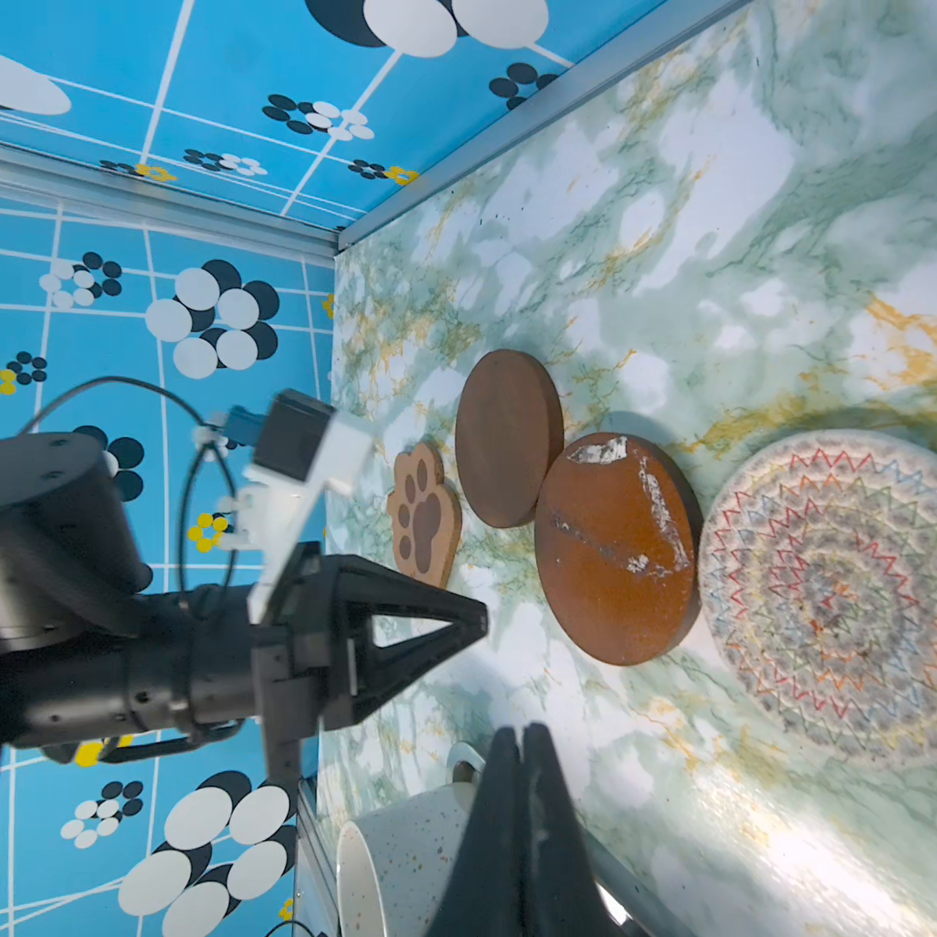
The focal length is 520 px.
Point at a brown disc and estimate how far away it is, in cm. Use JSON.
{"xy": [615, 515], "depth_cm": 25.9}
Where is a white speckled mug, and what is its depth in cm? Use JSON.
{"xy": [397, 847], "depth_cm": 30.2}
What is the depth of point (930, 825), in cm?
16.6
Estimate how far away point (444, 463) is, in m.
0.42
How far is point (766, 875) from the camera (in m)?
0.21
